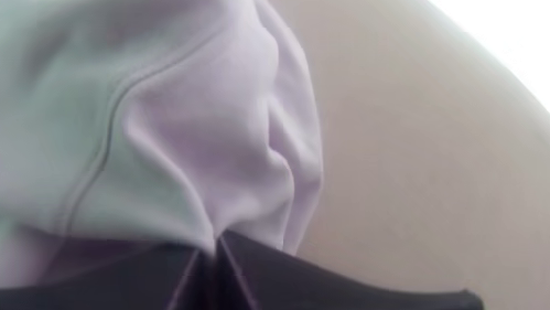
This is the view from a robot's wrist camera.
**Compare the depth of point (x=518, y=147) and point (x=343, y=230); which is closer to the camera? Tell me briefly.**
Should be point (x=343, y=230).

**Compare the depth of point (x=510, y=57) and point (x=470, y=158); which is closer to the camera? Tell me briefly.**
Should be point (x=470, y=158).

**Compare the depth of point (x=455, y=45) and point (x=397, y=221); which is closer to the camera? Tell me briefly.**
Should be point (x=397, y=221).

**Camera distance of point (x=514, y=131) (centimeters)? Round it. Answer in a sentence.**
The depth is 24 cm.

